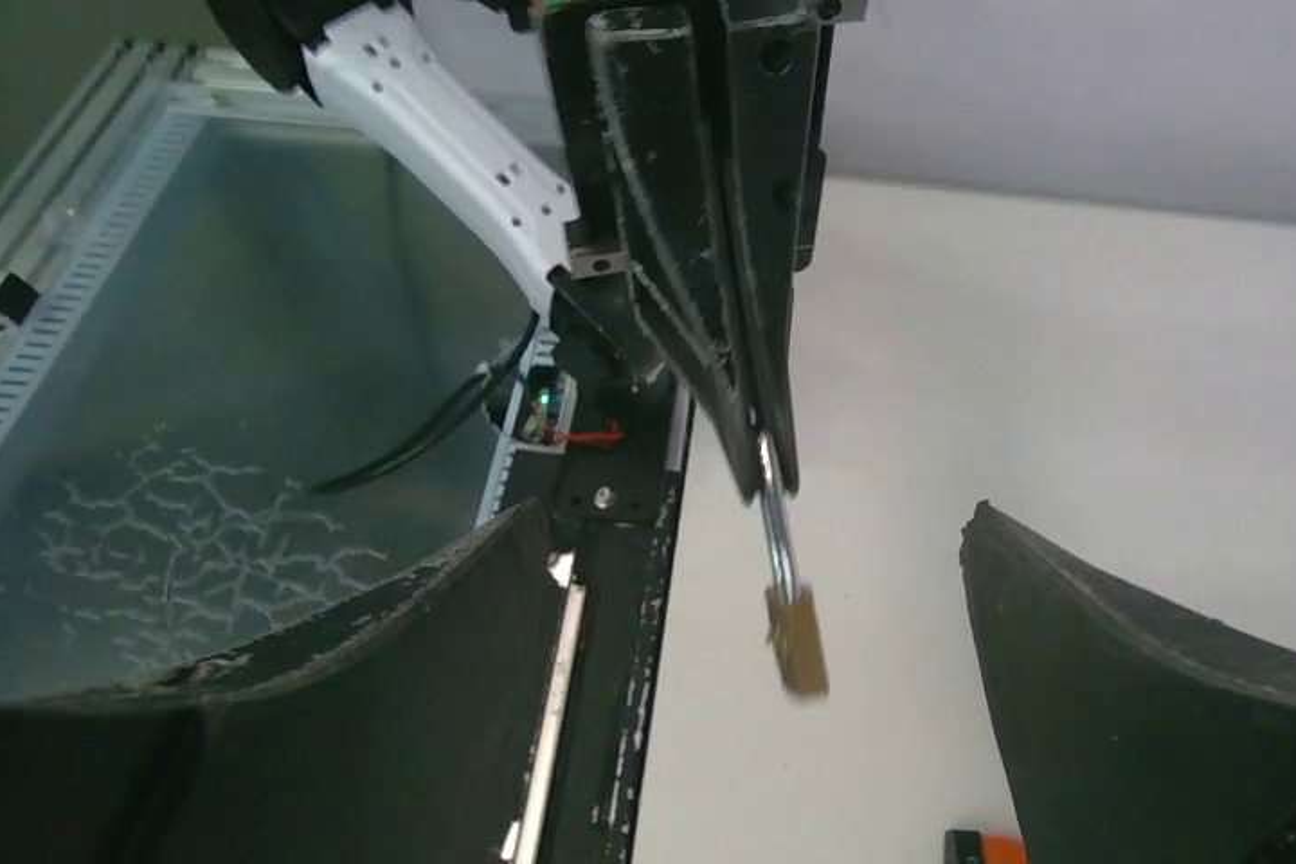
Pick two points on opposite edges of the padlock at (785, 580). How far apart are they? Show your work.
True size ≈ 6.9 cm
Opposite edges: (760, 434), (805, 697)
Apparent size = sqrt((805 - 760)^2 + (697 - 434)^2) = 267 px
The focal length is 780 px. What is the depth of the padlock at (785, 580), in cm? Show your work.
Depth = focal length * true size / apparent size = 780 * 6.9 / 267 = 20.2 cm
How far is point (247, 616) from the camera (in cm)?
47.6
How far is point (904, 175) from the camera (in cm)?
76.7
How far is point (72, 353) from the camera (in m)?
0.56
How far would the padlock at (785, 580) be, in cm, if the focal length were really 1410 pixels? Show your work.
Depth = focal length * true size / apparent size = 1410 * 6.9 / 267 = 36.4 cm
